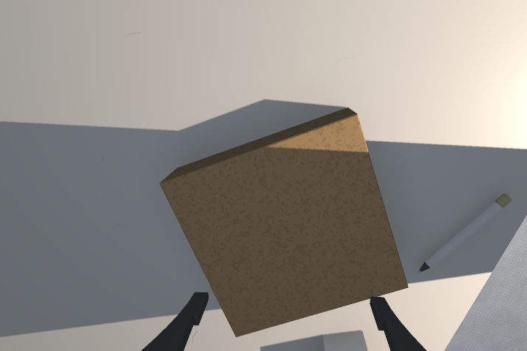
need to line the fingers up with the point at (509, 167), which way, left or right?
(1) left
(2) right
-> 2
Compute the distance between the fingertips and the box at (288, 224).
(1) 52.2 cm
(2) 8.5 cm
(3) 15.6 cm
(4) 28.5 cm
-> 2
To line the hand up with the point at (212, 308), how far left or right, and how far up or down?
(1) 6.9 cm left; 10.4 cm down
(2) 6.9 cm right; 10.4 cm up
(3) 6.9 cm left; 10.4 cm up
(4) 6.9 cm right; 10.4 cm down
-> 1
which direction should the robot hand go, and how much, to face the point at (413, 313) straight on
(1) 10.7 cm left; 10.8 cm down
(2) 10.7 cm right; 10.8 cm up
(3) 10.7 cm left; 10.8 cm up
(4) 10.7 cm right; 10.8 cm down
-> 4
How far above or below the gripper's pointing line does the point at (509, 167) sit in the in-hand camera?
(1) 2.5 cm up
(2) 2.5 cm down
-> 1
